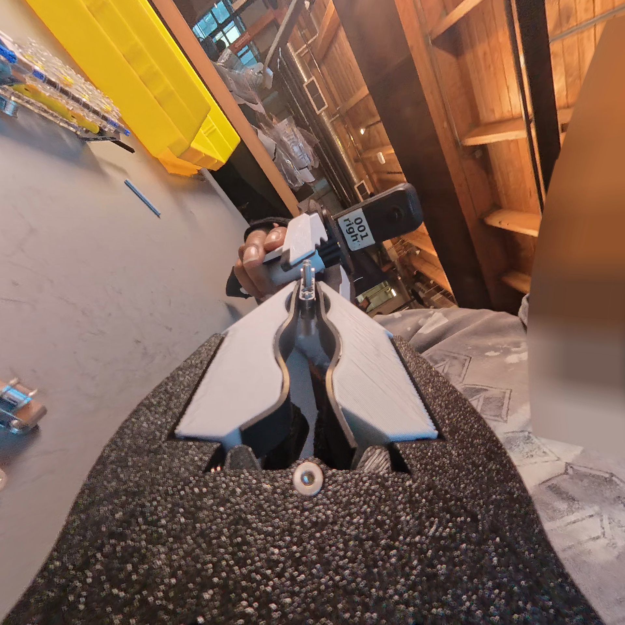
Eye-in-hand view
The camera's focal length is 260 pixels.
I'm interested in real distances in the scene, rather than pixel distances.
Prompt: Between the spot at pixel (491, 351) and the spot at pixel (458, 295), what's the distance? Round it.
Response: 532 centimeters

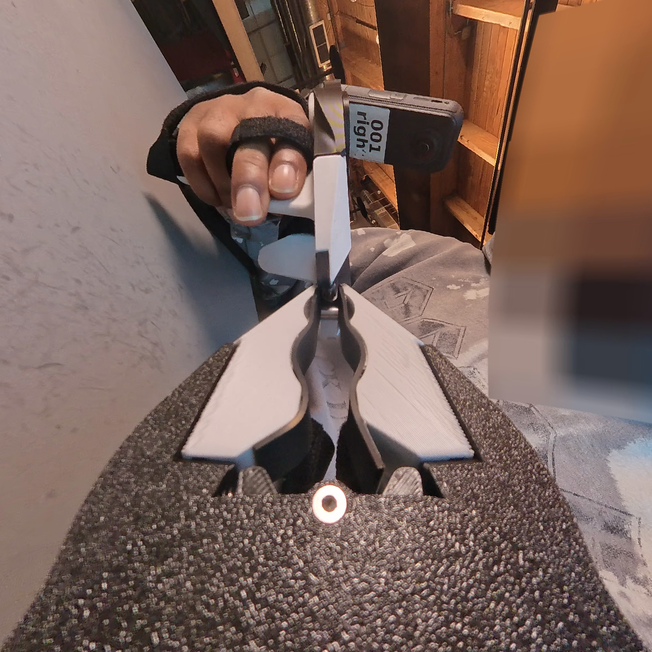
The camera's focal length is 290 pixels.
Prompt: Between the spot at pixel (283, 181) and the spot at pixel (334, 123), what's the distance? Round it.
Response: 4 centimeters

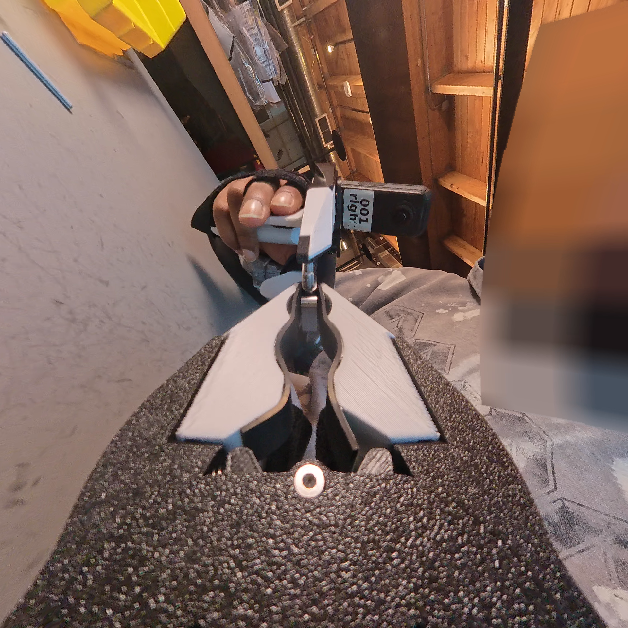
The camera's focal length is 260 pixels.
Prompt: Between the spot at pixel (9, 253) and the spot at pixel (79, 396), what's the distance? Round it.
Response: 6 centimeters

